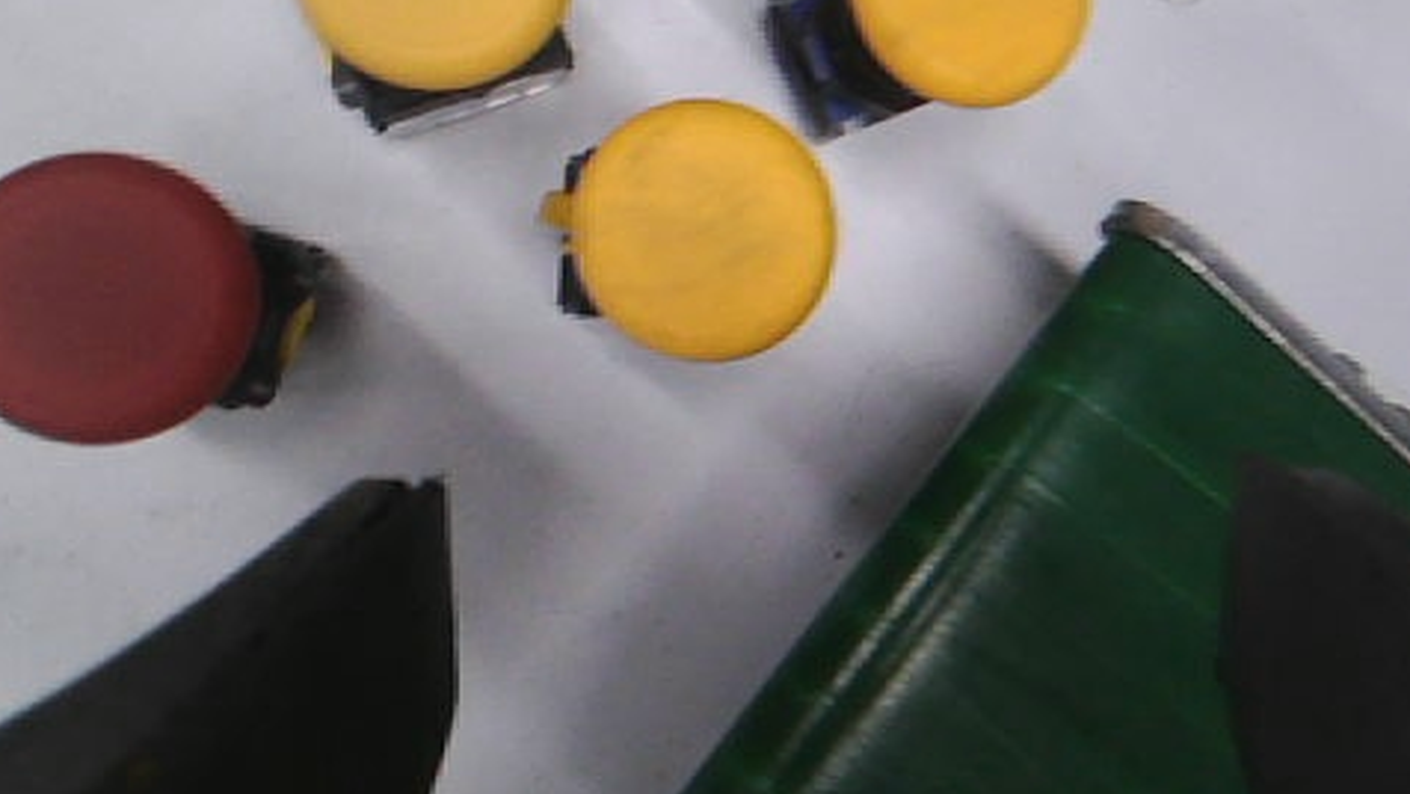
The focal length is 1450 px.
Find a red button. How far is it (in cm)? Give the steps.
Location: (99, 279)
Edge pixels: (96, 155), (96, 442)
Size in pixels = 442 − 155 = 287 px
Real size ≈ 3.7 cm
Depth = focal length × real size / size in pixels = 1450 × 3.7 / 287 = 18.7 cm
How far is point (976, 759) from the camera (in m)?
0.217
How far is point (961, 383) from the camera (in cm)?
29.0
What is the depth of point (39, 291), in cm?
18.5
